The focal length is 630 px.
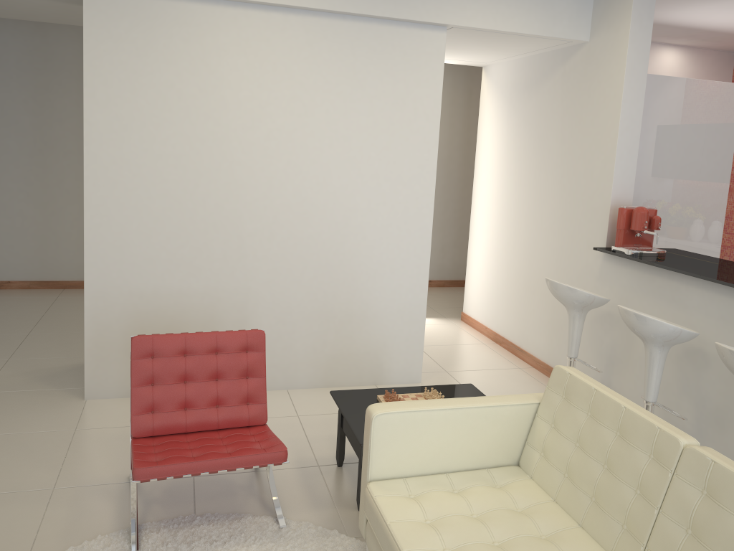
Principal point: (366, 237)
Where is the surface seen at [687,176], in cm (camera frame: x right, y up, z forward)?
(254, 49, 504)

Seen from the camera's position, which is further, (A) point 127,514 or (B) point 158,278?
(B) point 158,278

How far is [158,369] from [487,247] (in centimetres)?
407

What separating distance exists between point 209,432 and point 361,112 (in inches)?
97.4

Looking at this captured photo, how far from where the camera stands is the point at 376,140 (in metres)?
4.69

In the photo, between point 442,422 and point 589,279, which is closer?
point 442,422

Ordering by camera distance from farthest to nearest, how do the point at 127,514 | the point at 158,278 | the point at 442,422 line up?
1. the point at 158,278
2. the point at 127,514
3. the point at 442,422

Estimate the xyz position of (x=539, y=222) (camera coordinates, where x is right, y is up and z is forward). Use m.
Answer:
(1.52, 0.13, 5.60)

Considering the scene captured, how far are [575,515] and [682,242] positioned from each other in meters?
3.34

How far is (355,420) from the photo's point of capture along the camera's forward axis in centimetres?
333

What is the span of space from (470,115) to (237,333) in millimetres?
5952

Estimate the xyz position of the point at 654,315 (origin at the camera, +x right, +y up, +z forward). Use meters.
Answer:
(1.91, -0.51, 4.22)

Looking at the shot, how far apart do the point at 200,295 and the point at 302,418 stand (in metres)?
1.13

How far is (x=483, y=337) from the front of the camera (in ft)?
21.2

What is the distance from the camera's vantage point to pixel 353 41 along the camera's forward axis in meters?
4.54

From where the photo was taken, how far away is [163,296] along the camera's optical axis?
4.44 m

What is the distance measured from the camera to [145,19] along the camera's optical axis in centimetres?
414

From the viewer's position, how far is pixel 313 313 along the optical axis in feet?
15.6

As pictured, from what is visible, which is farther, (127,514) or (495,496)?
(127,514)

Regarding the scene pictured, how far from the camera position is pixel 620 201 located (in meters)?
4.70

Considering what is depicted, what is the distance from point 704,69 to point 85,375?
23.4ft

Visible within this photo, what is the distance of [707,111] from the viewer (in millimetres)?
4999

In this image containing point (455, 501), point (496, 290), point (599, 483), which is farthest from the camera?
point (496, 290)
